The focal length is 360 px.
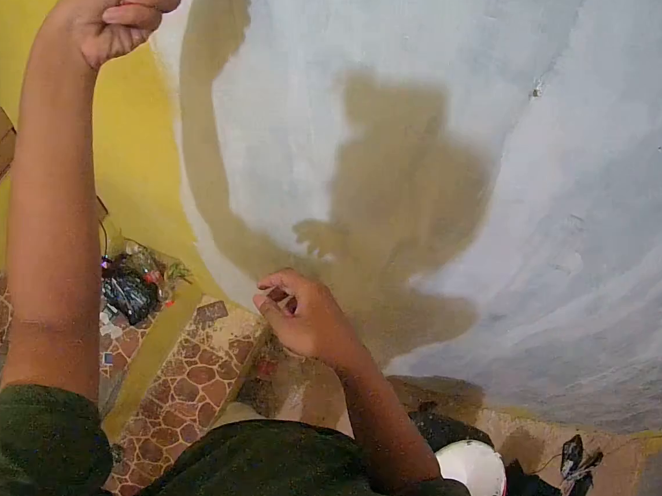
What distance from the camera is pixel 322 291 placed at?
0.393 metres

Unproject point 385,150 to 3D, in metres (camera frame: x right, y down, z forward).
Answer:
(0.078, -0.131, 0.472)

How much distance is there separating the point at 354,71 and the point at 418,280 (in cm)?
48.6

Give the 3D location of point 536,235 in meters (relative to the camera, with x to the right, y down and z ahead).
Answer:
(0.328, -0.014, 0.492)

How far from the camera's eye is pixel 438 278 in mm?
722

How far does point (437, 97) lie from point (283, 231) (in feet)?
1.511

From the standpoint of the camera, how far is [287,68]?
401 millimetres

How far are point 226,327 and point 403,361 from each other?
2.346 ft

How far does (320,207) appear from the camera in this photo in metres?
0.643

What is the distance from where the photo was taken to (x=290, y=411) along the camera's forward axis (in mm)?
1436

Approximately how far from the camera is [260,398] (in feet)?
4.523

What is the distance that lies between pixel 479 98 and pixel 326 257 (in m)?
0.507

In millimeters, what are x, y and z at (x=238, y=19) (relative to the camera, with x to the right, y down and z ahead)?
(-100, -274, 351)

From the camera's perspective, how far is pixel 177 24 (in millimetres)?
371

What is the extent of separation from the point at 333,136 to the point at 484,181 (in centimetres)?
22.1

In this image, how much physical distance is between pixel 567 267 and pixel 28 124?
0.733 m

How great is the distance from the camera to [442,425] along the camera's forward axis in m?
1.064

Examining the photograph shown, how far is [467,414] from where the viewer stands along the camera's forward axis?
1.466 metres
